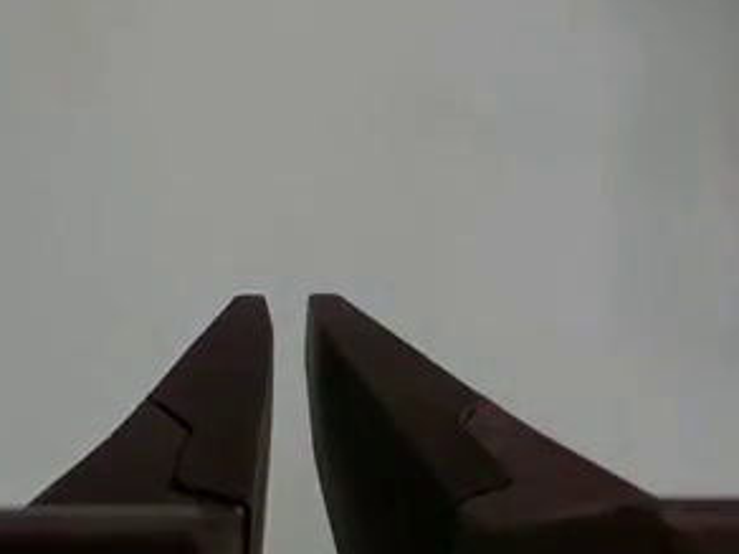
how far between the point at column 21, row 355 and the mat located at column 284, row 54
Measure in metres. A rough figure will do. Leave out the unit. 0.15
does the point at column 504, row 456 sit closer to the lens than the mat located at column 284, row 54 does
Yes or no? yes
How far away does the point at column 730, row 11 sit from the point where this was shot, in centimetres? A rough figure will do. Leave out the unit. 35
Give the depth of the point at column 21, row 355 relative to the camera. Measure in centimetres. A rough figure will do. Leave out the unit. 25
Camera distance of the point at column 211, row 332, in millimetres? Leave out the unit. 94
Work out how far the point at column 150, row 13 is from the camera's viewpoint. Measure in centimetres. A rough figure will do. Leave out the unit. 30
